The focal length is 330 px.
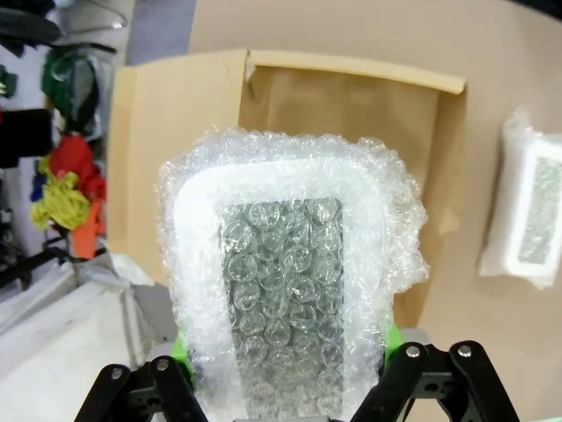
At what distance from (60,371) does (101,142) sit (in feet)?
3.376

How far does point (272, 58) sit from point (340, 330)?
221mm

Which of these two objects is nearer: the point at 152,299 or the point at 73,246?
the point at 73,246

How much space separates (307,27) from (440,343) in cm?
41.0

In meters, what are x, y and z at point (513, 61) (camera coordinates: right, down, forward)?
(0.262, -0.170, 0.274)

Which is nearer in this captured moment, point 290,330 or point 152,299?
point 290,330

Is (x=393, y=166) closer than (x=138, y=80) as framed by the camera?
Yes

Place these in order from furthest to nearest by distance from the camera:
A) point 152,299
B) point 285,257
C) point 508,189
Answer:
1. point 152,299
2. point 508,189
3. point 285,257

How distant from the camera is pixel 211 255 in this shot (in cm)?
10.0

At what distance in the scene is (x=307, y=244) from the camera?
0.323ft

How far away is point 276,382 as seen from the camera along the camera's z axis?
0.362 feet

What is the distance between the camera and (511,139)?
0.877 ft

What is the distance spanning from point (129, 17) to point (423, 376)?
5.617 ft

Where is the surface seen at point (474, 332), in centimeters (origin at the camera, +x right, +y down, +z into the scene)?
(24.8, 15.5, 34.7)

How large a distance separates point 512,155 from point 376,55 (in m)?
0.175

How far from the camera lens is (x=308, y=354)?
10.7 centimetres

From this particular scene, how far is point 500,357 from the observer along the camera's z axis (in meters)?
0.346

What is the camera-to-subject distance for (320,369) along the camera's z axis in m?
0.109

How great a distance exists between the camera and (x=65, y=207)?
1.210 metres

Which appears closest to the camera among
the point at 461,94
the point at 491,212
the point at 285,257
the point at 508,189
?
the point at 285,257

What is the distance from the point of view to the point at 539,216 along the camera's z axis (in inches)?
9.96

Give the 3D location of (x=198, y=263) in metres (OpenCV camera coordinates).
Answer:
(-0.026, 0.017, 0.101)

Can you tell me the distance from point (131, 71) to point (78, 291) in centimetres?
154.2
